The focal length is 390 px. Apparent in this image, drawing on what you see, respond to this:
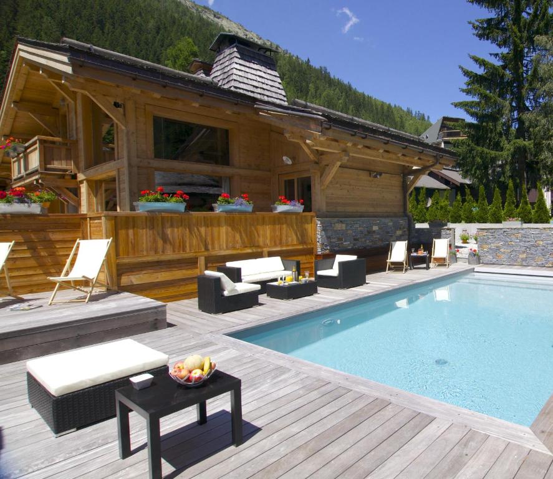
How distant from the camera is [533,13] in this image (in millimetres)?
22062

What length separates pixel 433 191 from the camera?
30.2 metres

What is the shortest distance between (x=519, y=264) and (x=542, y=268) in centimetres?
70

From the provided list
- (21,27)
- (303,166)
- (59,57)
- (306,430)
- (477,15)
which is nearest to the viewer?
(306,430)

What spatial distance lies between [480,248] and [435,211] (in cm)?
1264

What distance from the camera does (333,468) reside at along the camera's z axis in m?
2.36

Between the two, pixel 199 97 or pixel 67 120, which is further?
pixel 67 120

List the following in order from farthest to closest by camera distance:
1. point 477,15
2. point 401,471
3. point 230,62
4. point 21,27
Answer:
point 21,27
point 477,15
point 230,62
point 401,471

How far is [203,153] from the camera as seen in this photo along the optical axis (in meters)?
10.3

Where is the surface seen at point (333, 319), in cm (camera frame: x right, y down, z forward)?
(100, 141, 688)

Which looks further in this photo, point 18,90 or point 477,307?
point 18,90

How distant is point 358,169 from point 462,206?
14885 millimetres

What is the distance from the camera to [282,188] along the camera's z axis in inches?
459

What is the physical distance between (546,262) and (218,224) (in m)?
10.1

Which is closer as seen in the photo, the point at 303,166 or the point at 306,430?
the point at 306,430

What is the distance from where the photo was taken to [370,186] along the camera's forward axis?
12508mm

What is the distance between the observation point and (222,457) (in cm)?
249

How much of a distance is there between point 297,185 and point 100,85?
5631 millimetres

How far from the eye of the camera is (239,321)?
5973mm

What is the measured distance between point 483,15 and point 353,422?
89.7 feet

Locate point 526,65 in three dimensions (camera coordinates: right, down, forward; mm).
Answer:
(14661, -10219, 22922)

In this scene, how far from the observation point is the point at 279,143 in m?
11.6

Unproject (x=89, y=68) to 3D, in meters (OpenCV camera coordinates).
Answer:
(-3.56, -3.24, 7.43)
